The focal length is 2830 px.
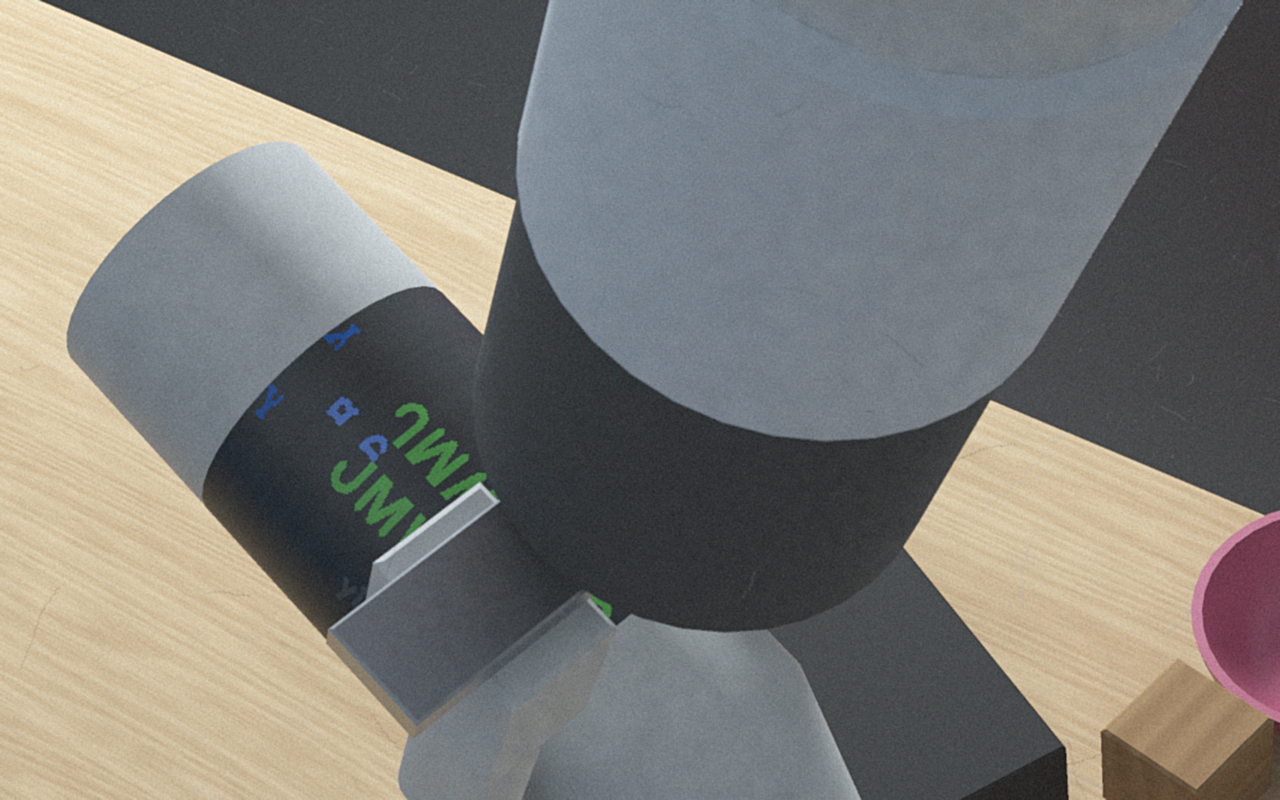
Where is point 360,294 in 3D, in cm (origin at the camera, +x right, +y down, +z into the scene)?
(-5.1, -1.9, 51.3)

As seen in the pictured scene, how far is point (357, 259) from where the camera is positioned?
1.700ft

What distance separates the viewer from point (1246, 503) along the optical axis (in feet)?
5.641

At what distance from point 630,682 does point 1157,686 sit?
12.75 inches

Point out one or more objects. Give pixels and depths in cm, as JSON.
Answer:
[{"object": "cube", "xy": [1187, 743], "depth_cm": 76.0}]

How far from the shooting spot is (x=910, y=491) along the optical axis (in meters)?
0.380

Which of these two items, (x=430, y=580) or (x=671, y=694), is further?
(x=671, y=694)

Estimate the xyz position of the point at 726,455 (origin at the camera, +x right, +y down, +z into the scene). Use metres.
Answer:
(0.011, 0.007, 0.358)

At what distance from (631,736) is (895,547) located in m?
0.094

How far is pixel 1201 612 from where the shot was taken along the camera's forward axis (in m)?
0.794

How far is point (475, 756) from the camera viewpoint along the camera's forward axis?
42.4 cm

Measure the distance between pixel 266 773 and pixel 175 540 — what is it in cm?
10.3

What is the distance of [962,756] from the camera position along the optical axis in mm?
775

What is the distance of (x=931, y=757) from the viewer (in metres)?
0.776

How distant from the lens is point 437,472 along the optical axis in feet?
1.634

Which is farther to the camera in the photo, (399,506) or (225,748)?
(225,748)

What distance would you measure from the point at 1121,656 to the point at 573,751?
1.219 feet

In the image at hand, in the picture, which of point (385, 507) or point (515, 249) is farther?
point (385, 507)
